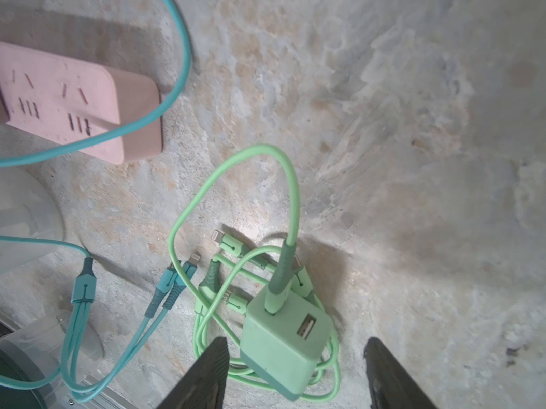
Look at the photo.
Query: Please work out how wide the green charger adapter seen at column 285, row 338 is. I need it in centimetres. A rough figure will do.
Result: 4
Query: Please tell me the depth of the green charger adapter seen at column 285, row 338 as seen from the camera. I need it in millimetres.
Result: 106
